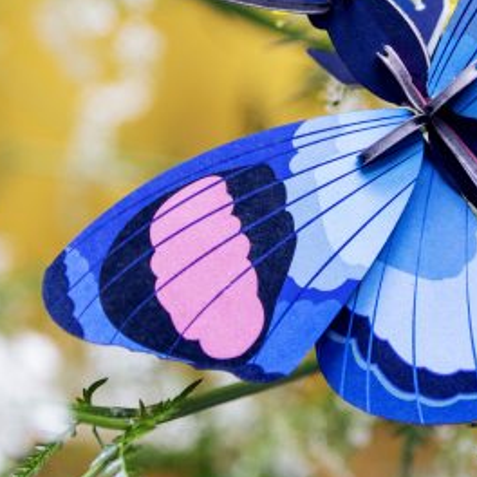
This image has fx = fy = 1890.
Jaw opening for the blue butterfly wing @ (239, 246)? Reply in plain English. It measures about 3.8 centimetres.
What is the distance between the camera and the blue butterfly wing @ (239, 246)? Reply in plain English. About 31.8 centimetres.
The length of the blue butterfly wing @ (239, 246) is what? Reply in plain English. I make the blue butterfly wing @ (239, 246) about 6.6 centimetres.
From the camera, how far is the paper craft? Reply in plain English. It's about 32.2 centimetres away.
